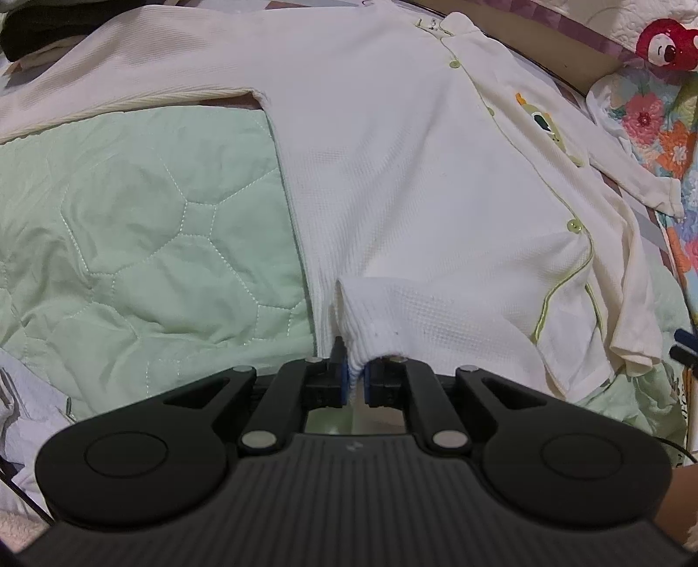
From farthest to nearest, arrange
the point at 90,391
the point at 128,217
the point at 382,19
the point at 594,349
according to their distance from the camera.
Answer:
the point at 382,19
the point at 594,349
the point at 128,217
the point at 90,391

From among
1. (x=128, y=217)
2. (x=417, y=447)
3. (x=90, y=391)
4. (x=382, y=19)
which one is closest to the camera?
(x=417, y=447)

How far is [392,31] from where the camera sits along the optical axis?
1.291ft

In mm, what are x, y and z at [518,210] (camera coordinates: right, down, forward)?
(158, -57, 276)

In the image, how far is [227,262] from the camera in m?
0.213

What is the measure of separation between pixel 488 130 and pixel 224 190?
29.7 cm

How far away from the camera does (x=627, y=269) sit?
29.1 centimetres

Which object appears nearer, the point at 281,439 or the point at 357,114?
the point at 281,439

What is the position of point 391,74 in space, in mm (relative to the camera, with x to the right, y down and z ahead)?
(48, -232, 336)

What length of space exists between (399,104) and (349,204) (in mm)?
153

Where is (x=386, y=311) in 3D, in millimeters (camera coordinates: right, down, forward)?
(16, 19, 148)

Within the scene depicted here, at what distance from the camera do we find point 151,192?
0.212m

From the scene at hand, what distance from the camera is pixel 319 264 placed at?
218 mm

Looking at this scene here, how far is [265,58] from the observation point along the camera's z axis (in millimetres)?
301

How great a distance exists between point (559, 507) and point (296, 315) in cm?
19.6

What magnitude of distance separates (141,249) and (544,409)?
243 mm

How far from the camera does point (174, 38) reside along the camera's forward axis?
0.275m

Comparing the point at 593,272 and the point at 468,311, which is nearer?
the point at 468,311

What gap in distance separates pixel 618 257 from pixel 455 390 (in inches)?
14.24

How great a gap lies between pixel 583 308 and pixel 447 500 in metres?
0.289

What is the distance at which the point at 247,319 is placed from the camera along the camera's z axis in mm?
207

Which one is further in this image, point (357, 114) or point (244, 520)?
point (357, 114)

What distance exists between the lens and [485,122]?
0.342 m
